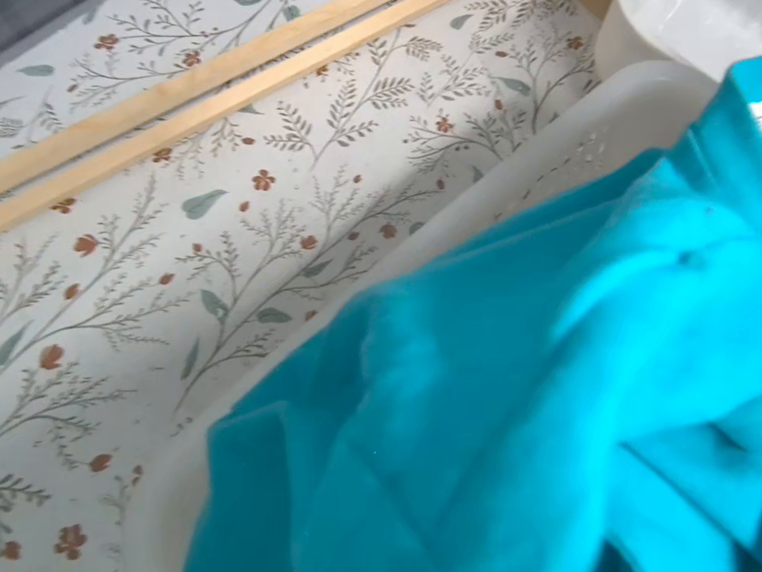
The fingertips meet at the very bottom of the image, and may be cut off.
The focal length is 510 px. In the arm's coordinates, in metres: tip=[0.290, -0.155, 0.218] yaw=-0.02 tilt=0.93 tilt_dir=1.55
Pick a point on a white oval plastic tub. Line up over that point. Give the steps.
White oval plastic tub: pixel (648, 102)
Where the gripper would land: (411, 545)
Error right in the picture: about 0.132 m
Error up in the picture: about 0.204 m
Picture right, in the arm's axes = (cos(yaw), sin(yaw)) = (cos(-0.02), sin(-0.02)) = (1.000, -0.020)
Picture up, in the arm's axes = (-sin(yaw), cos(yaw)) = (0.020, 1.000)
Move = error right * picture right + error up * picture up = 0.132 * (1.000, -0.020) + 0.204 * (0.020, 1.000) = (0.136, 0.201) m
New position = tip + move = (0.290, -0.155) + (0.136, 0.201) = (0.426, 0.046) m
Distance to move = sqrt(0.136^2 + 0.201^2) = 0.243 m
Lined up to begin with (within 0.02 m)? 0.243 >= 0.02, so no
